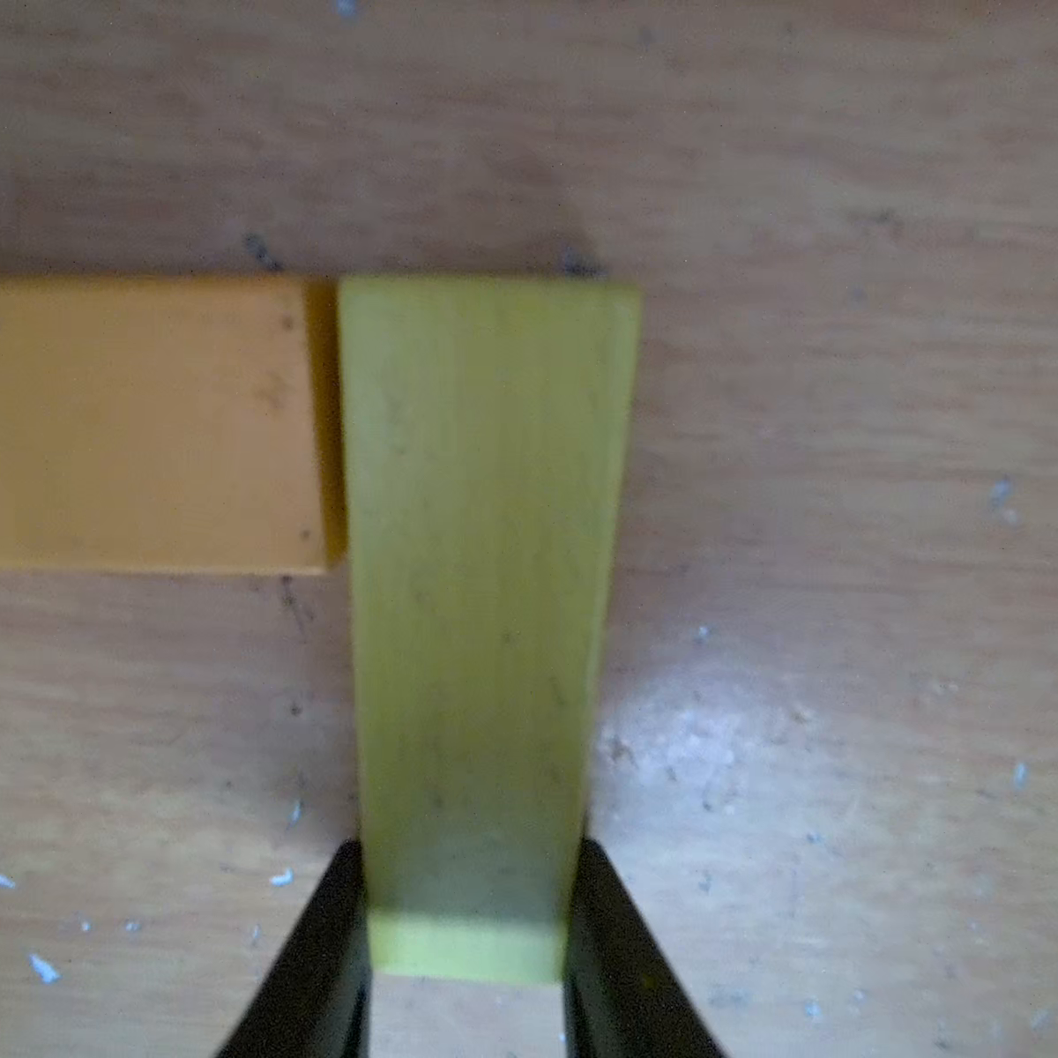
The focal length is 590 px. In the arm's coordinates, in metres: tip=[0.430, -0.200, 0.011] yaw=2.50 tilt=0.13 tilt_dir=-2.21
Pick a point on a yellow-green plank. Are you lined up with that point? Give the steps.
Yellow-green plank: at (458, 725)
Going straight down, the gripper lands at: (458, 871)
Gap right in the image ≈ 0.000 m
Gap up in the image ≈ 0.035 m
Image right, in the arm's axes = (cos(yaw), sin(yaw)) = (cos(2.50), sin(2.50)) = (-0.801, 0.598)
Image up, in the arm's axes = (-sin(yaw), cos(yaw)) = (-0.598, -0.801)
Move = gap right × image right + gap up × image up = 0.000 × (-0.801, 0.598) + 0.035 × (-0.598, -0.801) = (-0.021, -0.028) m
New position = tip + move = (0.430, -0.200) + (-0.021, -0.028) = (0.409, -0.228) m
Distance to move = √((-0.021)² + (-0.028)²) = 0.035 m
Lined up (within 0.02 m)? 0.035 ≥ 0.02, so no
